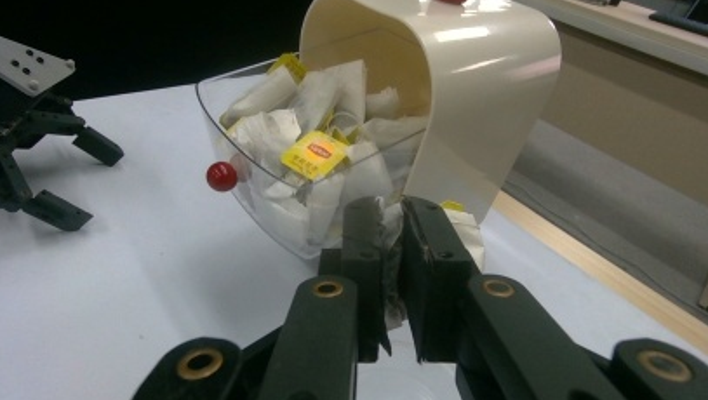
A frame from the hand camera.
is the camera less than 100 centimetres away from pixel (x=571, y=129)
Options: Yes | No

No

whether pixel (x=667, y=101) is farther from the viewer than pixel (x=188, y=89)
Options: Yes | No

Yes

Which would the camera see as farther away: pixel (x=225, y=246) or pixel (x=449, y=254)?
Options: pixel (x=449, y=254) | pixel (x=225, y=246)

pixel (x=225, y=246)

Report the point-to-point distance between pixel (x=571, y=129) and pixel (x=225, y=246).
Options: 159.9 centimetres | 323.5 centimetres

159.9 centimetres

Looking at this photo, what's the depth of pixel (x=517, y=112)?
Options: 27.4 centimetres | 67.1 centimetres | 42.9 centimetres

27.4 centimetres

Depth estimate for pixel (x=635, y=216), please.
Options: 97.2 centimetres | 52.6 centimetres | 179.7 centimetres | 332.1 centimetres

179.7 centimetres

